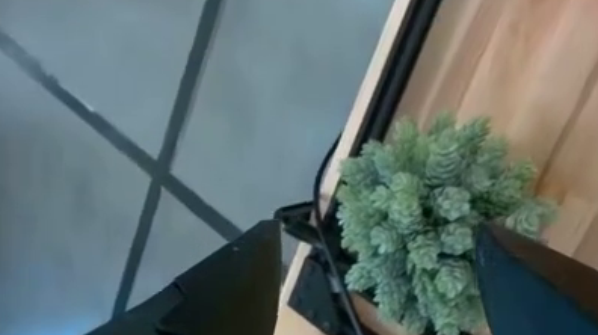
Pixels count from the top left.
(1) how far is the hand from the plant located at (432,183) at the finger tips
Roughly is fine. Don't use digits.
Solution: Eight inches.
